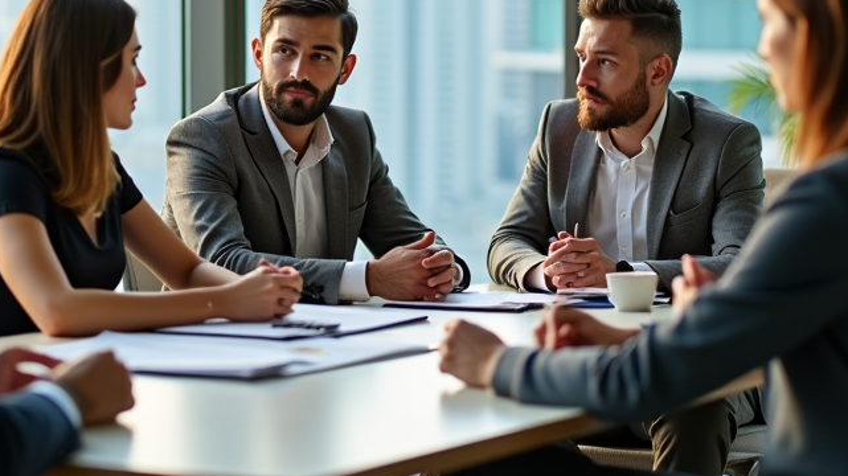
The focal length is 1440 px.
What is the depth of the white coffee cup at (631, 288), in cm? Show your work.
Edges: (606, 281), (658, 281)
Actual size: about 9.3 cm
Apparent size = 658 - 606 = 52 px
Distance from the camera = focal length * actual size / apparent size = 1440 * 9.3 / 52 = 257.5 cm
